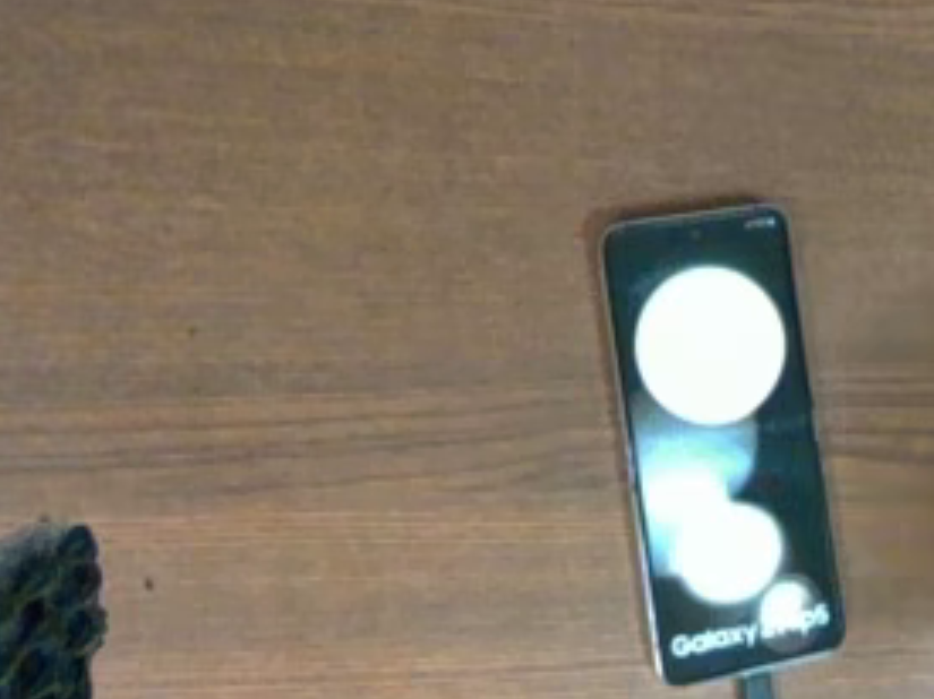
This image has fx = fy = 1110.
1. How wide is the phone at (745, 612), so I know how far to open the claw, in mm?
That'd be about 69 millimetres.
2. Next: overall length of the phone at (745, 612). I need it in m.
Estimated 0.164 metres.
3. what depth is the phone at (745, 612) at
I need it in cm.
The depth is 39.5 centimetres.
